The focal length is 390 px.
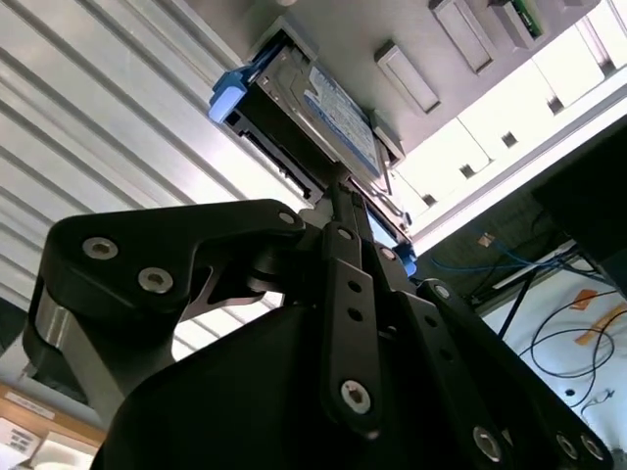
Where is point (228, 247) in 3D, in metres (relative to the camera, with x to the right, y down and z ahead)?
(-0.021, 0.004, 0.099)

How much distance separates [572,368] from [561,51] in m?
1.546

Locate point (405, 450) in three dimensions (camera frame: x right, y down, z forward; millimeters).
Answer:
(16, 37, 66)

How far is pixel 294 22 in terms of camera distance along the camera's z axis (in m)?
0.266

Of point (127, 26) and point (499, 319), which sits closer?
point (127, 26)

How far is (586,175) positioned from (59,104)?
1312 mm

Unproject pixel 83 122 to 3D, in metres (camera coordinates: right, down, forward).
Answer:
(-0.190, -0.092, 0.320)

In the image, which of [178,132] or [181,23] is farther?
[178,132]

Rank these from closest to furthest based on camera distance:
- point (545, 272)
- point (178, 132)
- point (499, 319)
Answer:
point (178, 132), point (545, 272), point (499, 319)

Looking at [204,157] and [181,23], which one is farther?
[204,157]

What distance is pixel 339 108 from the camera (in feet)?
0.758

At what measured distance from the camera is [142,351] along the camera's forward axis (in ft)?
0.241

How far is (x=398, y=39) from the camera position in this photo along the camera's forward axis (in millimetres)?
268

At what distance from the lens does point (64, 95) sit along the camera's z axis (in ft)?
1.012

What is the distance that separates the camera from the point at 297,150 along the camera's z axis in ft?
0.534

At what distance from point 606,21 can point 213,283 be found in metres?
0.320

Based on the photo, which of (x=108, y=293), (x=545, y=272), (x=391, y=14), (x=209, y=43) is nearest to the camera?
(x=108, y=293)

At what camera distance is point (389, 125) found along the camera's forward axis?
0.989ft

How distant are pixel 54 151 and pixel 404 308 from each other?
14.00 inches

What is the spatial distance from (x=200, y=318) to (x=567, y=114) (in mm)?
400

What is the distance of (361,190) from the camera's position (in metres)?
0.172

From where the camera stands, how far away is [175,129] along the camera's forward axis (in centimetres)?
32.0

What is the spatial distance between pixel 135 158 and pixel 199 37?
0.387 ft
